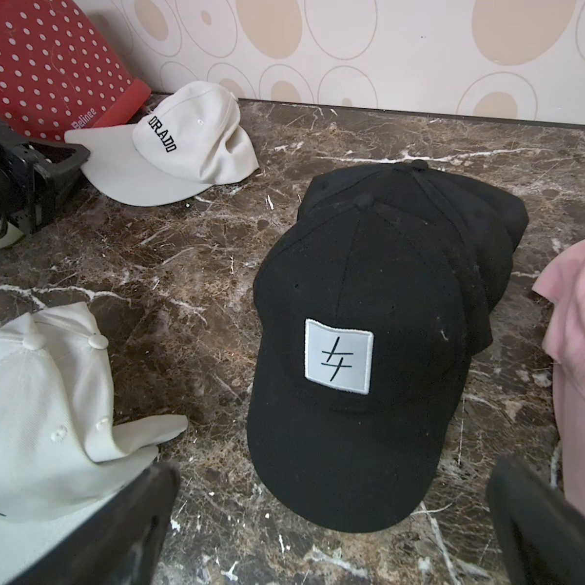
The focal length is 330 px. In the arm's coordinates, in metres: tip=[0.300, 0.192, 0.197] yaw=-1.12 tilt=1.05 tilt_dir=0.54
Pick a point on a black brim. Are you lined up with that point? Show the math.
Black brim: pixel (333, 506)
Spot straight below the gripper: (371, 502)
Gap right in the picture: about -0.028 m
Gap up in the picture: about -0.002 m
Picture right, in the arm's axes = (cos(yaw), sin(yaw)) = (cos(-1.12), sin(-1.12)) = (0.436, -0.900)
Picture up, in the arm's axes = (-sin(yaw), cos(yaw)) = (0.900, 0.436)
Move = gap right * picture right + gap up * picture up = -0.028 * (0.436, -0.900) + (-0.002) * (0.900, 0.436) = (-0.014, 0.024) m
New position = tip + move = (0.300, 0.192) + (-0.014, 0.024) = (0.286, 0.216) m
Distance to move = sqrt((-0.014)^2 + 0.024^2) = 0.028 m
Lined up (within 0.02 m)? 0.028 >= 0.02, so no
